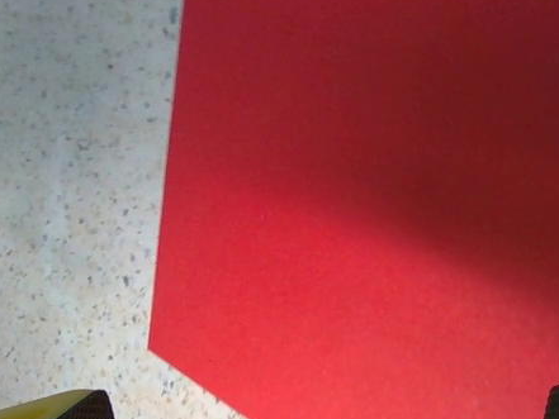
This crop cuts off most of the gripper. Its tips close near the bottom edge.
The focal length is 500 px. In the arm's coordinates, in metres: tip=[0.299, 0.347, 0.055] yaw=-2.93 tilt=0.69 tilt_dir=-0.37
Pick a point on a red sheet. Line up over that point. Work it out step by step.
Red sheet: pixel (443, 203)
Going straight down, the gripper lands at: (426, 348)
Error right in the image ~ 0.004 m
Error up in the image ~ 0.038 m
Image right, in the arm's axes = (cos(yaw), sin(yaw)) = (cos(-2.93), sin(-2.93)) = (-0.978, -0.210)
Image up, in the arm's axes = (-sin(yaw), cos(yaw)) = (0.210, -0.978)
Move = error right * image right + error up * image up = 0.004 * (-0.978, -0.210) + 0.038 * (0.210, -0.978) = (0.004, -0.038) m
Target = tip + move = (0.299, 0.347) + (0.004, -0.038) = (0.303, 0.309) m
Distance to move = sqrt(0.004**2 + (-0.038)**2) = 0.038 m
Lined up before the move (within 0.02 m)? 0.038 >= 0.02, so no
